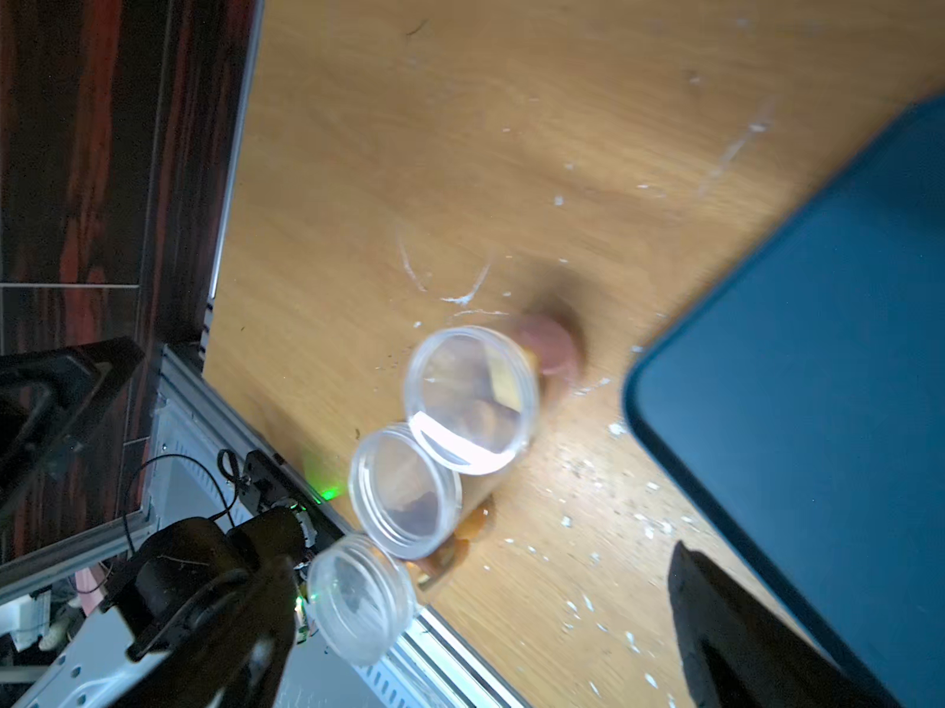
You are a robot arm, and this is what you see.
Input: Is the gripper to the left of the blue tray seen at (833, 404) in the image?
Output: Yes.
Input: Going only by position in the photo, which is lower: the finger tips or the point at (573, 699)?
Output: The point at (573, 699).
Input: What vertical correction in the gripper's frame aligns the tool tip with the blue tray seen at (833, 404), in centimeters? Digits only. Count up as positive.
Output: -2.9
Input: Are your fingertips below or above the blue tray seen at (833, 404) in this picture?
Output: Below.
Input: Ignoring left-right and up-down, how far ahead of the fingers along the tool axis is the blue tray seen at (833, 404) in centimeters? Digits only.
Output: 11.5
